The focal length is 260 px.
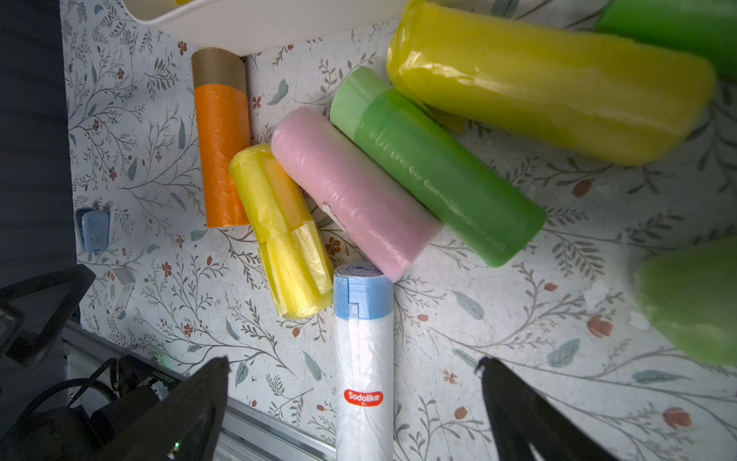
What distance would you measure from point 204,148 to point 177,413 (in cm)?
21.7

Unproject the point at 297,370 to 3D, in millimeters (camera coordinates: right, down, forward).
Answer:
(-60, 134, 259)

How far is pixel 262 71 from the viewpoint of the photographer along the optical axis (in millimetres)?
251

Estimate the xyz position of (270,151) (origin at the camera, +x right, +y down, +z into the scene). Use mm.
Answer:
(-69, -55, 206)

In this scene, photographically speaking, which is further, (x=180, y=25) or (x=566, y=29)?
(x=180, y=25)

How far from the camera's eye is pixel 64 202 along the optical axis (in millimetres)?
463

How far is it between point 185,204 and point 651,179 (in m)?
0.406

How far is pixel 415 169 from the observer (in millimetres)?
161

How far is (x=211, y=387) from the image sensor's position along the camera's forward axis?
85 millimetres

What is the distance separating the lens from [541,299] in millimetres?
171

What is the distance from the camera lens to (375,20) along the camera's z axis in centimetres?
19.4

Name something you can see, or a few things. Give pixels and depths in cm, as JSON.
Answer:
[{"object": "long roll", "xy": [364, 359], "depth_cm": 18.4}, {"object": "table", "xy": [518, 319], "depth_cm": 17.8}]

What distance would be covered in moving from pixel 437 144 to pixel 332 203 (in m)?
0.076

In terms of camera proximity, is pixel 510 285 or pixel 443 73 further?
pixel 510 285

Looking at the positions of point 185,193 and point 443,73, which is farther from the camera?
point 185,193

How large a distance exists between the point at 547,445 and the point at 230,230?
290 millimetres

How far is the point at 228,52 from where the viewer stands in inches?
9.16

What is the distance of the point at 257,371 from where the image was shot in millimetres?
280
